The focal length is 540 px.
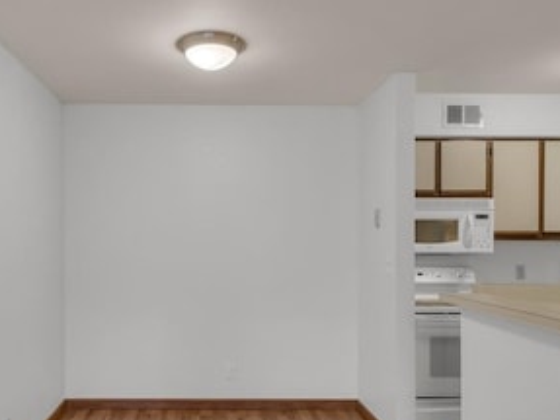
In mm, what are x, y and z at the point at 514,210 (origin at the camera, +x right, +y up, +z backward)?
(1835, -17, -4636)

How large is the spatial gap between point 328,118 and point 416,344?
79.4 inches

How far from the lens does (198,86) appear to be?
4.10 m

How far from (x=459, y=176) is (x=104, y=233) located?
2.94 metres

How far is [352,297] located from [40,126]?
9.43 feet

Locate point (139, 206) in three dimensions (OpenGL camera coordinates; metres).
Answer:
(-1.22, 0.03, -4.53)

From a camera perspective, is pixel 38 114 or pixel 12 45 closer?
pixel 12 45

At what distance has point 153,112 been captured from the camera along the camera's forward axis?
15.1ft

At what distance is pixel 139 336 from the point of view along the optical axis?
447 cm

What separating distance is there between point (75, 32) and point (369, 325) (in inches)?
119

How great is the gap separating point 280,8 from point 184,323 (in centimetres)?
275

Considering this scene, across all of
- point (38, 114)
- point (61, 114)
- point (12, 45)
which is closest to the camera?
point (12, 45)

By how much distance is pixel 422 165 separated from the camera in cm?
454

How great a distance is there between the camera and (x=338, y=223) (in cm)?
476

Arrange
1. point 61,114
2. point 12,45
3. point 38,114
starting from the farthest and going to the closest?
point 61,114, point 38,114, point 12,45

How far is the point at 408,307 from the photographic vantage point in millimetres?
3857

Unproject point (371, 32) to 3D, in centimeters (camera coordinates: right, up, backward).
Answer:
(48, 98, -318)

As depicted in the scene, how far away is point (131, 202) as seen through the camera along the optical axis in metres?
4.52

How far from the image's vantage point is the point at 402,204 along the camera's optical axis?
3.92 meters

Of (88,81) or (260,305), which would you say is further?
(260,305)

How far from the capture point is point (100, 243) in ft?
14.7

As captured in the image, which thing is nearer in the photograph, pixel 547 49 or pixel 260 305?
pixel 547 49

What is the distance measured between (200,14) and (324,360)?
3.06 m
